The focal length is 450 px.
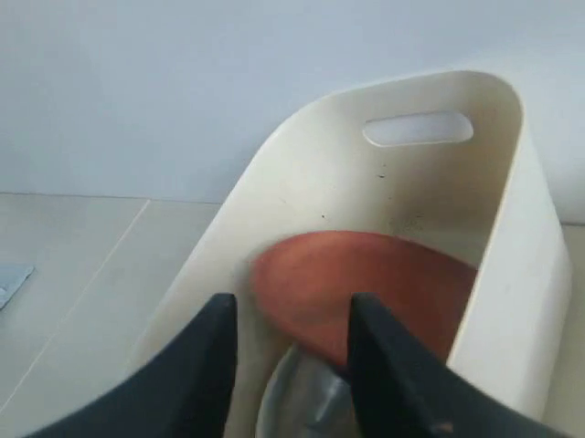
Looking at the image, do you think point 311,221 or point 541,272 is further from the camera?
point 311,221

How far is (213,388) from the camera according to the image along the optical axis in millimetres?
90

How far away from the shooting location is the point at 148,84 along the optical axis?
16.37 inches

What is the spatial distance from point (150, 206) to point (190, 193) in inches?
5.54

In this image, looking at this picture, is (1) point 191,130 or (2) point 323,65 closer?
(2) point 323,65

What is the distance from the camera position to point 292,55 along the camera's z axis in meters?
0.290

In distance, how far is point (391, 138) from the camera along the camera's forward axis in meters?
0.307

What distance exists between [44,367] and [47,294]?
174mm

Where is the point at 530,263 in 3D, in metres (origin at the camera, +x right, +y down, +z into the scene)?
(0.111, 0.029, 0.210)

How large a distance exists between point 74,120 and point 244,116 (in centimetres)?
31.6

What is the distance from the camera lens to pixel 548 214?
0.228 metres

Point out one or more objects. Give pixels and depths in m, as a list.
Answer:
- bin [513,275]: 0.191 m
- blurred plate [365,284]: 0.270 m

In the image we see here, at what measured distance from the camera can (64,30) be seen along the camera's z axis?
39.7 centimetres

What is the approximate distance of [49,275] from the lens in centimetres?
80.6

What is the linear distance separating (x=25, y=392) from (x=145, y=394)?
670mm

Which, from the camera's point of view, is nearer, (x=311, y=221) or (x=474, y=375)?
(x=474, y=375)

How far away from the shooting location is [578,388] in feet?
0.805

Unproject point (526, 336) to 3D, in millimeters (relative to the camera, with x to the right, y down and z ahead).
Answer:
(114, 65, 220)
